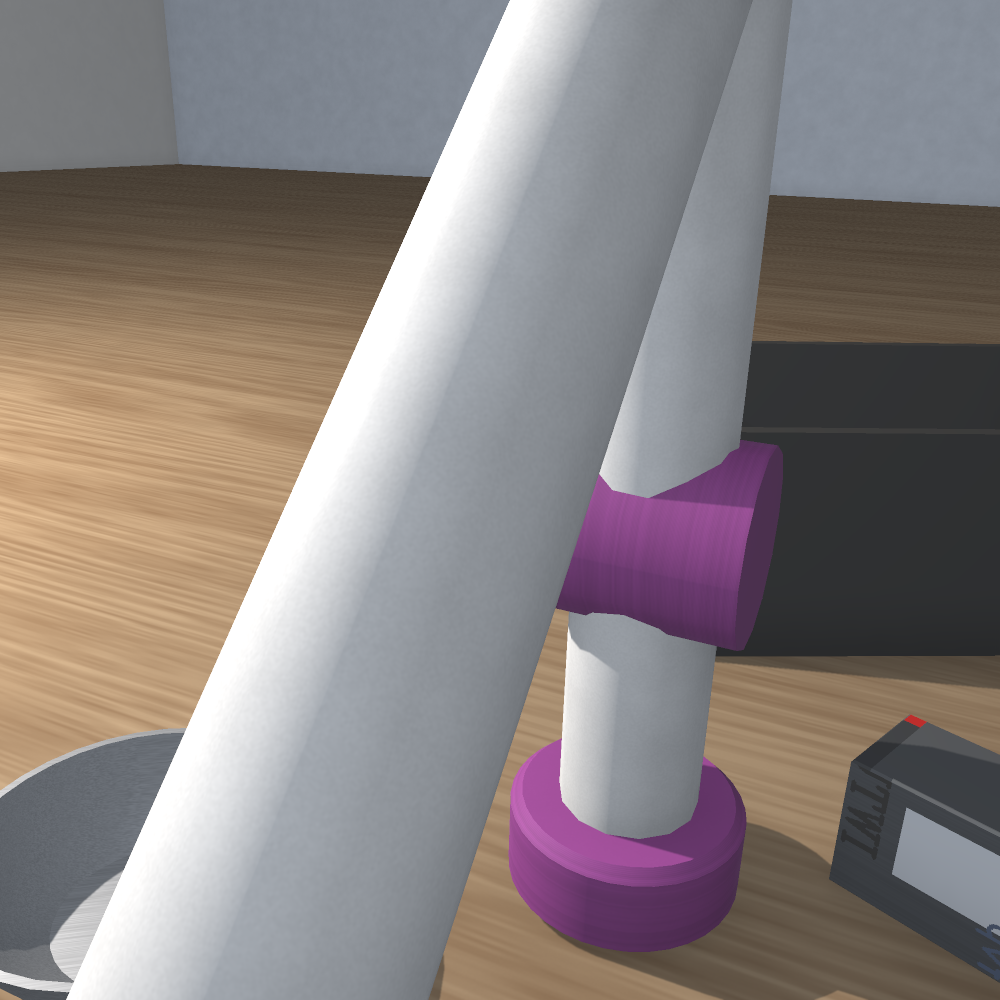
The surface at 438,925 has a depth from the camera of 13.4cm.
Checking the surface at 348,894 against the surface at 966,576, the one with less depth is the surface at 348,894.
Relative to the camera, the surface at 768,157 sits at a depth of 24.8cm.
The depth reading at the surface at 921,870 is 31.9cm.
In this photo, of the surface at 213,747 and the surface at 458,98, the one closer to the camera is the surface at 213,747.
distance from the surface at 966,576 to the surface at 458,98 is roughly 401.5cm
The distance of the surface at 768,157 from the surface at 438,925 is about 20.1cm.
